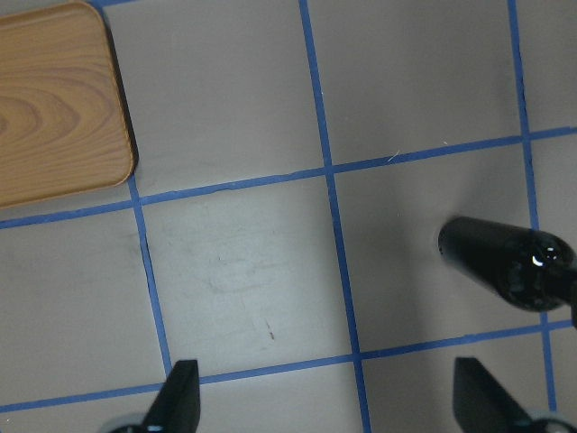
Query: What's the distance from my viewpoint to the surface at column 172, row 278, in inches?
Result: 20.6 inches.
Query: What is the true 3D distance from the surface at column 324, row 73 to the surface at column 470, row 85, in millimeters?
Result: 175 millimeters.
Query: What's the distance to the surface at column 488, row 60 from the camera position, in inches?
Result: 19.4 inches.
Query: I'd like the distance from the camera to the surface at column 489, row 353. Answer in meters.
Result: 0.529 meters.
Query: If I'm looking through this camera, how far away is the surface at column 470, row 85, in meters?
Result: 0.496 meters.
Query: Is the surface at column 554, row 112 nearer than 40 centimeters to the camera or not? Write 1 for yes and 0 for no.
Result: 0
